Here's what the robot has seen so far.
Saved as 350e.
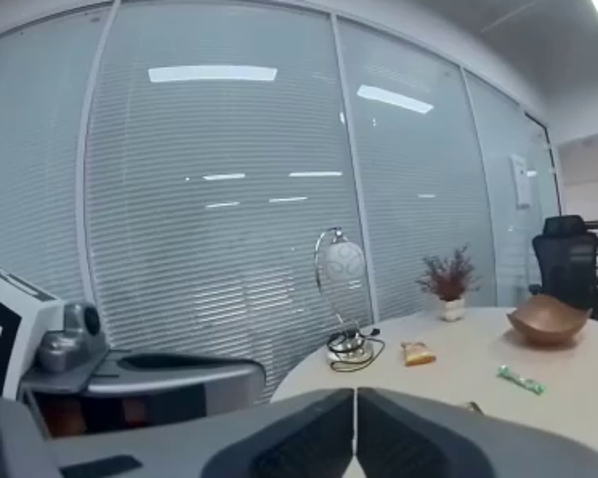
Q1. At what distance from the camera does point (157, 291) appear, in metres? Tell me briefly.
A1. 0.796 m.

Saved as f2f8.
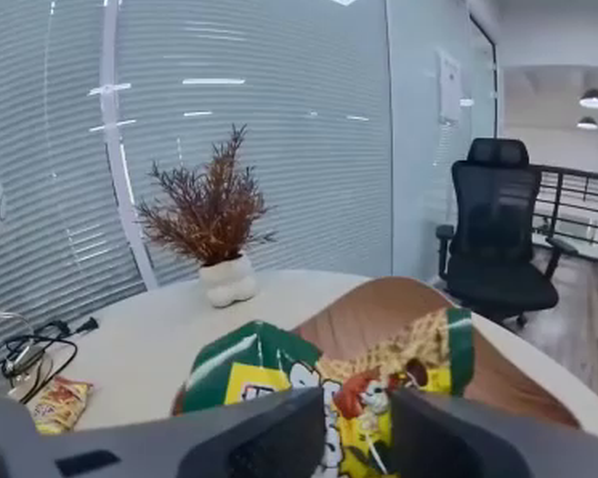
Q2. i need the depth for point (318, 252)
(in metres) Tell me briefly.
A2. Roughly 0.966 m.

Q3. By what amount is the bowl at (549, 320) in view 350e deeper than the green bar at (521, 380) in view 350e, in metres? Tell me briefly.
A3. Estimated 0.134 m.

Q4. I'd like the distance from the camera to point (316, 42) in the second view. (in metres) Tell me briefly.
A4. Close to 0.780 m.

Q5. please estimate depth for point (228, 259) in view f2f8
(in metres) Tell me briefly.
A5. Its depth is about 0.422 m.

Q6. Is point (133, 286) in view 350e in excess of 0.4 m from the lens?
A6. yes

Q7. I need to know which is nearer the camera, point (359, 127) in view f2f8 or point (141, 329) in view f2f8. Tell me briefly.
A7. It looks like point (141, 329) in view f2f8 is nearer.

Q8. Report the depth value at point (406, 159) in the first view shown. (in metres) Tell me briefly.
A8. 1.145 m from the camera.

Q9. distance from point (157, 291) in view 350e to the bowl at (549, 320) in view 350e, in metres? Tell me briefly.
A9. Just about 1.250 m.

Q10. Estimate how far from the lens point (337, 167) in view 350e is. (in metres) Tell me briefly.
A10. The depth is 1.032 m.

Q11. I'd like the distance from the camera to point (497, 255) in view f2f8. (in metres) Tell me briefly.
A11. I'd estimate 1.031 m.

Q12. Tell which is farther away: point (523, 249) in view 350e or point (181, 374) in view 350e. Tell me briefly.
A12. Point (523, 249) in view 350e, by depth.

